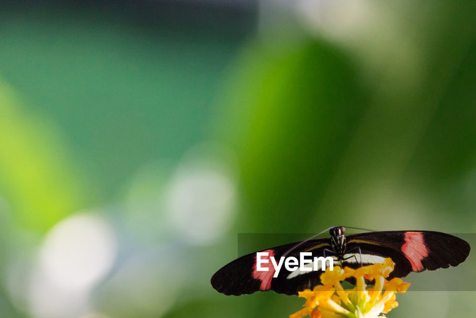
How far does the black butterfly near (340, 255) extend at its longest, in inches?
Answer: 2.7
